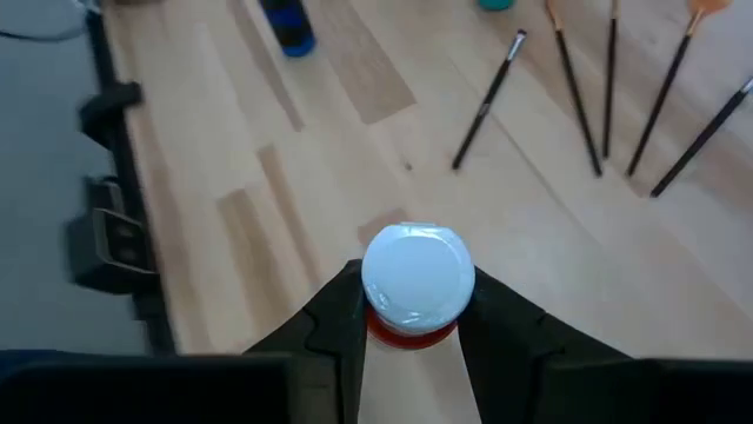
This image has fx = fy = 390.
In reality, the white cap is 27 millimeters wide.
